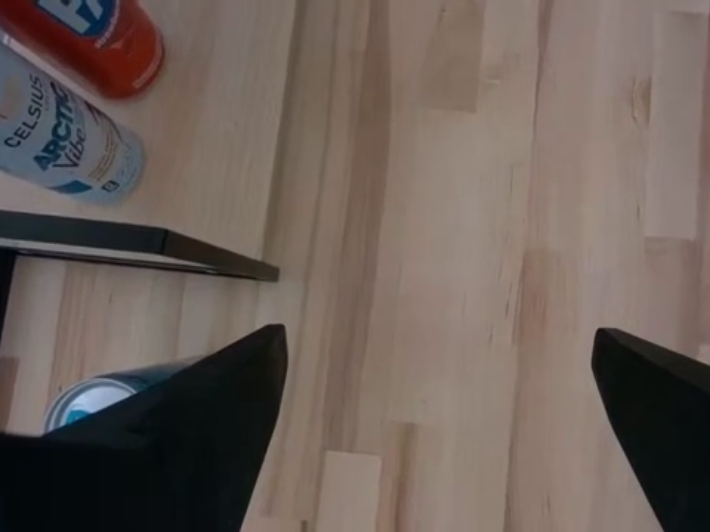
Q1. How far away does the orange aluminium can at column 96, row 36 sit from the point where this was shot, in cm? Round it. Just the number.
A1. 27

Q2. The orange aluminium can at column 96, row 36 relative to the end effector axis, up/down, as seen from the wrist camera, in cm? Round it. Just the number. Positive means up.
A2. 9

Q3. Whether the orange aluminium can at column 96, row 36 is to the gripper's right. Return a boolean.
A3. False

